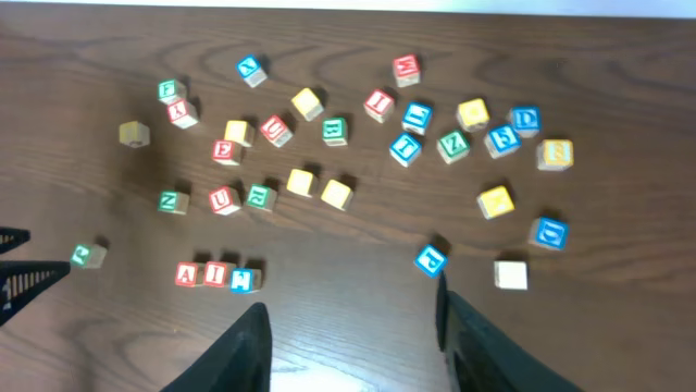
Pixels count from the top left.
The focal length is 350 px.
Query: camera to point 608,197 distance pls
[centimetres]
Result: I'd estimate 43.7 cm.
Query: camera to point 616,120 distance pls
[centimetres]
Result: I'd estimate 45.1 cm.
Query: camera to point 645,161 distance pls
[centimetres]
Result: I'd estimate 43.6 cm.
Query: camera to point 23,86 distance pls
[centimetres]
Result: I'd estimate 65.2 cm.
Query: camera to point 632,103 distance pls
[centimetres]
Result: I'd estimate 45.1 cm.
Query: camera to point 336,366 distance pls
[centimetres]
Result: I'd estimate 46.2 cm.
